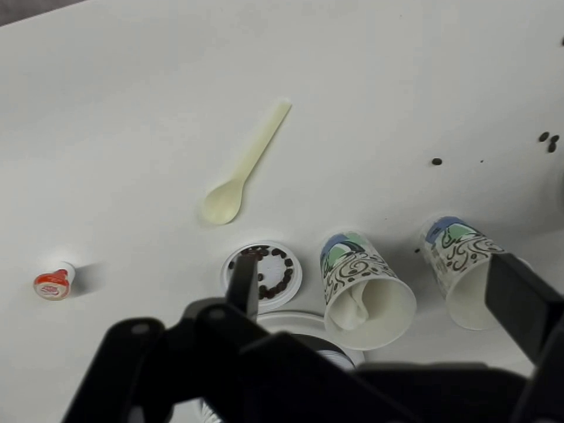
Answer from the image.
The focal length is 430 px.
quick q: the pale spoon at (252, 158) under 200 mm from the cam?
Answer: no
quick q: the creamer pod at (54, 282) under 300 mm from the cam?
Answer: no
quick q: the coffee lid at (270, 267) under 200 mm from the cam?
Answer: no
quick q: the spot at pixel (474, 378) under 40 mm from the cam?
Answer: no
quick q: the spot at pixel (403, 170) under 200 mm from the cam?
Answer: no
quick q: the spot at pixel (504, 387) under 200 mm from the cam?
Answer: yes
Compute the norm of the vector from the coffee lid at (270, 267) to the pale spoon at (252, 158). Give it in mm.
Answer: roughly 134 mm
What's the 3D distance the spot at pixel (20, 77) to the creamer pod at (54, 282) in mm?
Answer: I get 197 mm.
